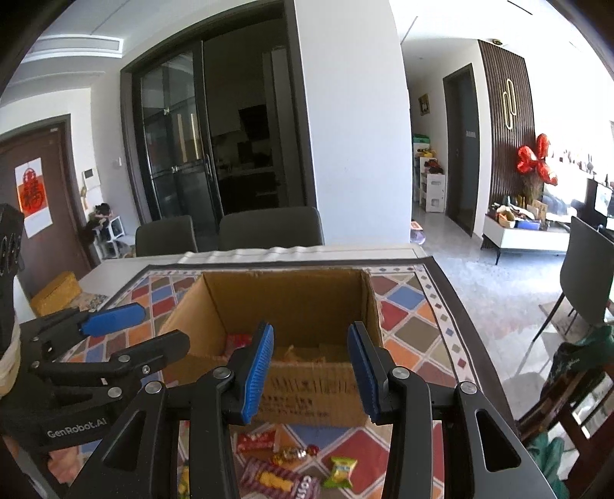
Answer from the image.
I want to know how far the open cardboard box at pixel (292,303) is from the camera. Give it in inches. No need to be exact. 13 inches
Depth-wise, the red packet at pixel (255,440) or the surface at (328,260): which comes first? the red packet at pixel (255,440)
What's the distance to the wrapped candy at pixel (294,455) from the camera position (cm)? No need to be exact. 20 centimetres
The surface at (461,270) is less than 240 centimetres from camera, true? yes
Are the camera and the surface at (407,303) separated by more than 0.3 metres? yes
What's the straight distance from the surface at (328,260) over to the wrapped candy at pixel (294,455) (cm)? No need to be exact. 51 centimetres
